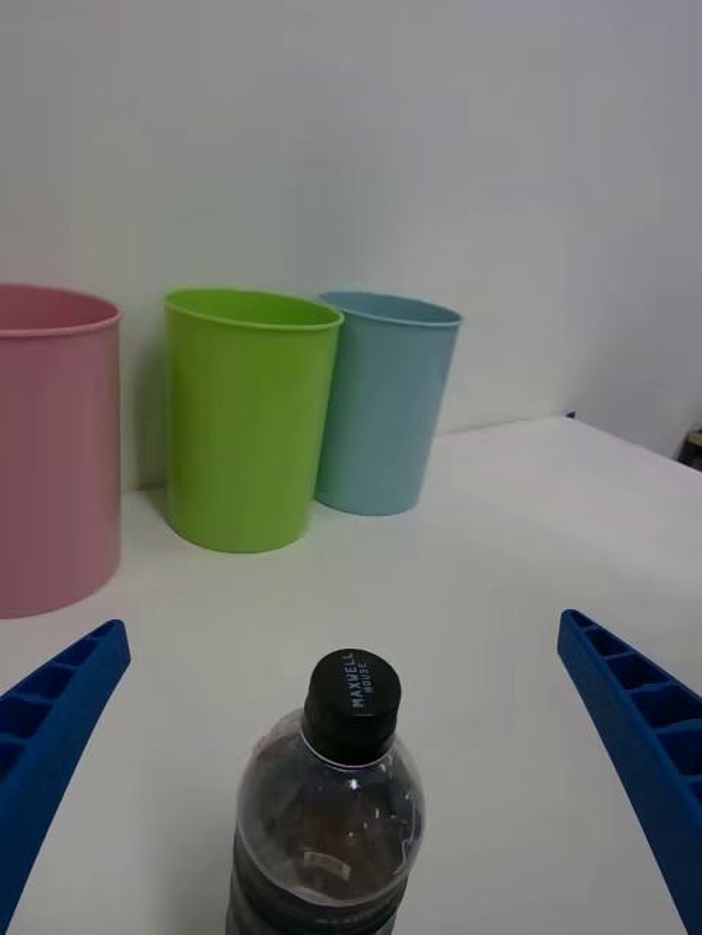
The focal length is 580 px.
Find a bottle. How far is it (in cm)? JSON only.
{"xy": [329, 815], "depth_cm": 18.4}
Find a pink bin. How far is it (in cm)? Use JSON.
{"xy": [59, 368], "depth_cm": 37.6}
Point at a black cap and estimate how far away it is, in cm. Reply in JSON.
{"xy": [350, 706], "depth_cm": 17.4}
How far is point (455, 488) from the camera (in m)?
0.752
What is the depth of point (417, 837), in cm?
19.4
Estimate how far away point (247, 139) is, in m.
0.541
